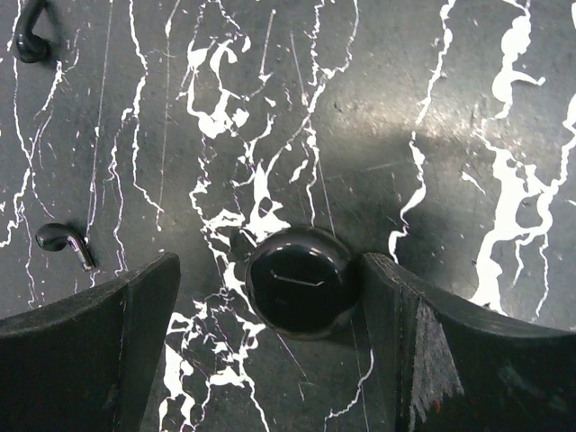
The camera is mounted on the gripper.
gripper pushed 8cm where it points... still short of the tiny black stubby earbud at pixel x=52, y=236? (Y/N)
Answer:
N
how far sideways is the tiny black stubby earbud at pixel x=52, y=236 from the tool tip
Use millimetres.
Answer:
115mm to the left, approximately.
